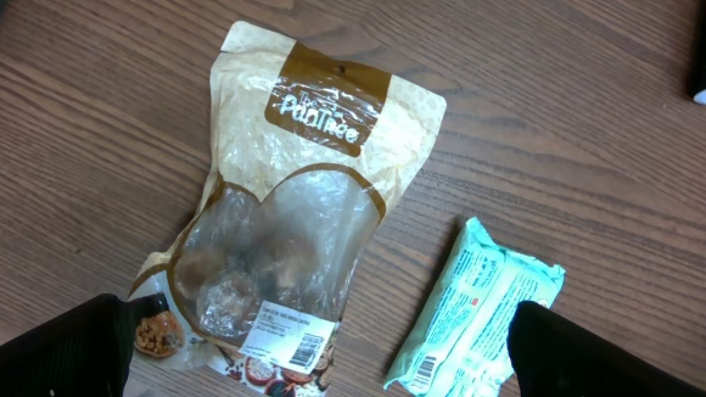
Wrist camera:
Which way would a fan aimed from the white barcode label at x=287, y=336 at the teal packet at x=453, y=362 push the air, right or left as seen by the camera?
Answer:
right
Which way, rightward or leftward in the camera's view, must the teal packet at x=453, y=362 be slid to knock into the white barcode label at x=287, y=336?
Answer:
leftward
